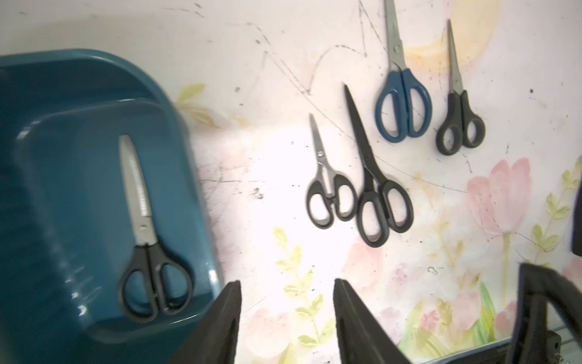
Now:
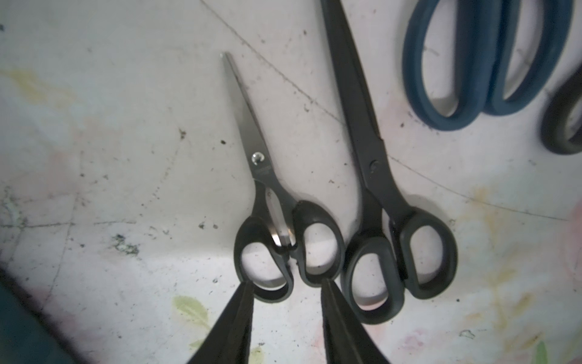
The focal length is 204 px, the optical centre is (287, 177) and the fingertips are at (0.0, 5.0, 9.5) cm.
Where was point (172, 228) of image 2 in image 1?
[280, 186]
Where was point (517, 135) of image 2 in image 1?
[427, 147]
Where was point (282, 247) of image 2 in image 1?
[328, 198]
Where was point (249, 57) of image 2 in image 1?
[319, 115]
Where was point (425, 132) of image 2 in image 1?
[388, 145]
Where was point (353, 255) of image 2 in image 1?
[361, 202]
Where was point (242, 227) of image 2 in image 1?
[312, 185]
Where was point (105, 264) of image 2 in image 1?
[247, 203]
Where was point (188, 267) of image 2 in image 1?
[283, 208]
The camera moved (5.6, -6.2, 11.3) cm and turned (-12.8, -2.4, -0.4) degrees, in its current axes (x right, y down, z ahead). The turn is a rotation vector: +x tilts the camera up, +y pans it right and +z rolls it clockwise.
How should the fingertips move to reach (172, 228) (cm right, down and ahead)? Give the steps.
In image 1: (280, 186)
Lens distortion: small
Corrected for the turn = (280, 186) rotated by (12.8, 2.4, 0.4) degrees = (289, 140)
Disparity in x = 289 - 172 = 117 px
Pixels from centre = 289 - 287 = 2 px
Depth = (focal length * move right - pixels from centre * move ahead) / disparity = (204 * 5.6 - 2 * 11.3) / 117 = (1142.4 - 22.6) / 117 = 1119.8 / 117 = 9.6 cm
Right of the camera ~ -5.4 cm
Down from the camera ~ 2.2 cm
From the fingertips = (right, down, depth) - fingertips = (-5.4, 2.2, 9.6) - (0.0, 5.0, 9.5) = (-5.4, -2.8, 0.1) cm
Between the fingers? no
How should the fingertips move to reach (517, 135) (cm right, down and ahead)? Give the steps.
In image 1: (427, 147)
Lens distortion: small
Corrected for the turn = (427, 147) rotated by (12.8, 2.4, 0.4) degrees = (450, 97)
Disparity in x = 450 - 517 = -67 px
Pixels from centre = 450 - 287 = 163 px
Depth = (focal length * move right - pixels from centre * move ahead) / disparity = (204 * 5.6 - 163 * 11.3) / (-67) = (1142.4 - 1841.9) / (-67) = -699.5 / (-67) = 10.4 cm
Right of the camera ~ 11.8 cm
Down from the camera ~ -2.0 cm
From the fingertips = (right, down, depth) - fingertips = (11.8, -2.0, 10.4) - (0.0, 5.0, 9.5) = (11.8, -7.0, 0.9) cm
Between the fingers? no
